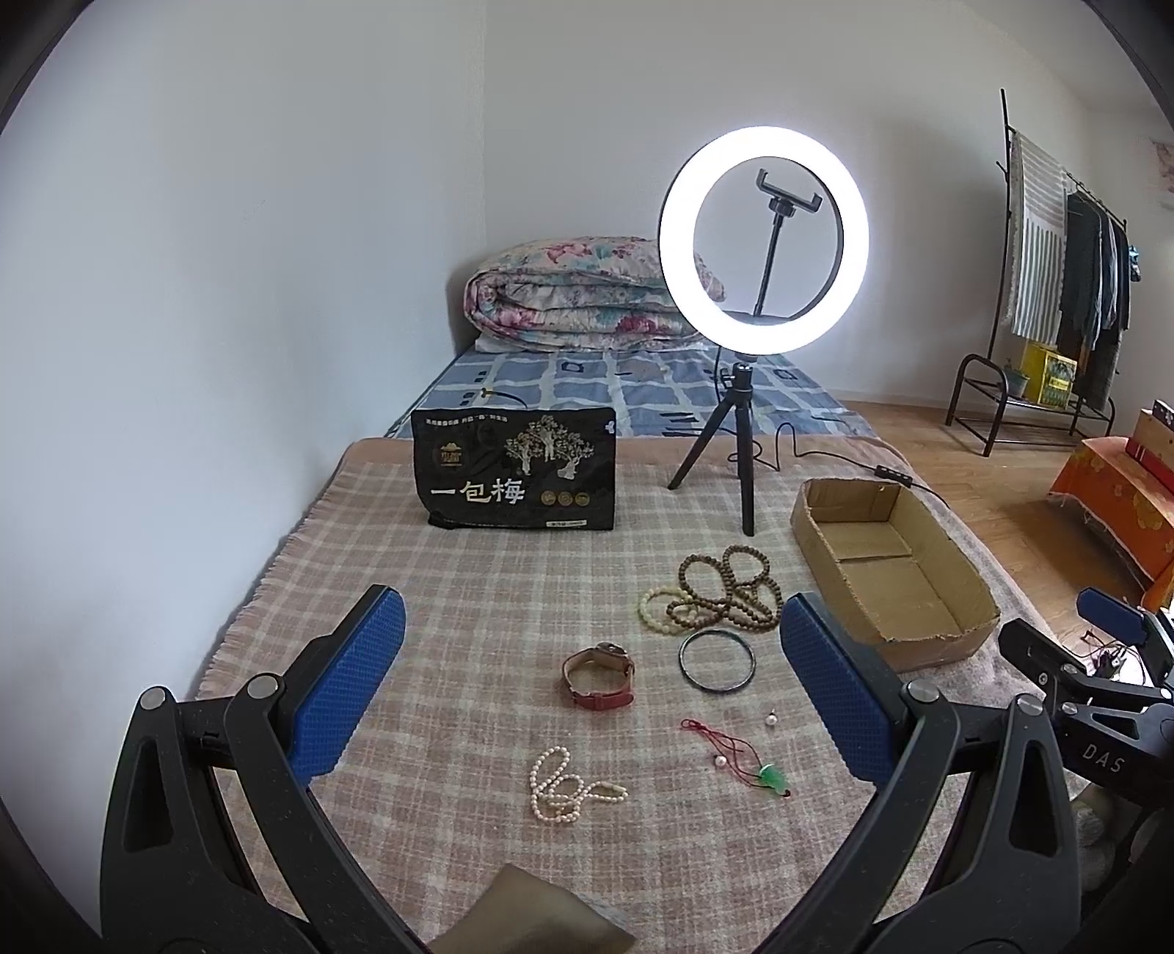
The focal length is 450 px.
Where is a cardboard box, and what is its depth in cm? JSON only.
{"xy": [890, 571], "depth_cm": 43.7}
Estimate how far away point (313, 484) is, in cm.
57.7
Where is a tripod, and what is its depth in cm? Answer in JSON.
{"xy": [739, 395], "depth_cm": 51.6}
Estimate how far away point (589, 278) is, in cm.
117.7
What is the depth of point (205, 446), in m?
0.35
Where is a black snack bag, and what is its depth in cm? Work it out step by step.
Pixel: (486, 468)
Edges: (414, 468), (614, 468)
Apparent size = 614 − 414 = 200 px
Physical size ≈ 23.3 cm
Distance = focal length × physical size / apparent size = 450 × 23.3 / 200 = 52.4 cm
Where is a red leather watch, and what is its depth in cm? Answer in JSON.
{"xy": [605, 654], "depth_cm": 36.0}
